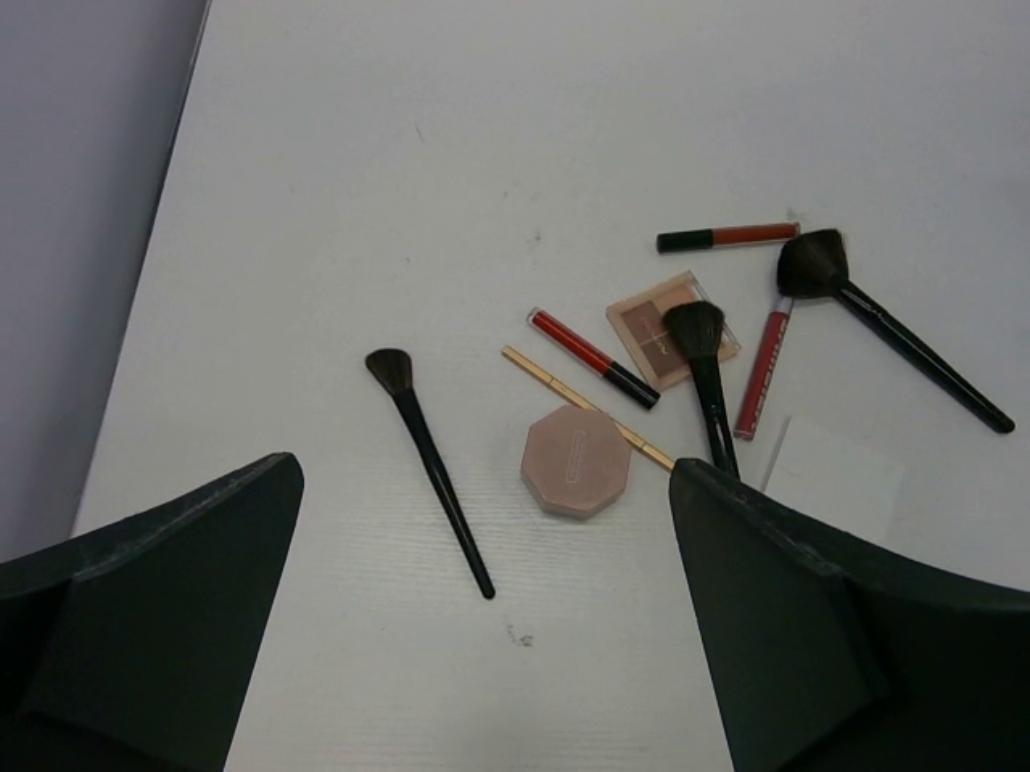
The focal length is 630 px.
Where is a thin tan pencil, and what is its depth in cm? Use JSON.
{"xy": [547, 380], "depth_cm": 41.5}
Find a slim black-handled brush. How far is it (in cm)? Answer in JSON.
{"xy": [428, 470], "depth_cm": 39.3}
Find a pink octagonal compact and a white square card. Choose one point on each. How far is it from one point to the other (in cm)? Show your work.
Pink octagonal compact: pixel (575, 464), depth: about 37.1 cm
White square card: pixel (832, 476), depth: about 39.4 cm
Offset in the image plane: about 16.6 cm
Depth offset = 39.4 - 37.1 = 2.3 cm
Distance = sqrt(offset in the image plane^2 + depth offset^2) = sqrt(16.6^2 + 2.3^2) = 16.8 cm
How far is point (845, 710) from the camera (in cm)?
7.3
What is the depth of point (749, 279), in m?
0.442
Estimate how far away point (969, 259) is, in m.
0.445
